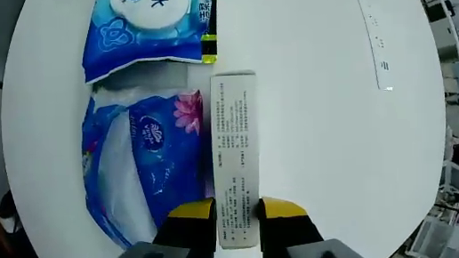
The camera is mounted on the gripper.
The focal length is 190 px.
What's the z-distance of the white table @ <326, 84> from the camera? (in centimeters) 20.1 cm
Width across the slim white printed carton @ <235, 156>, please. (in centimeters) 2.7 cm
Work out how far the white table @ <326, 84> is from the slim white printed carton @ <235, 156>. (in centimeters) 15.1 cm
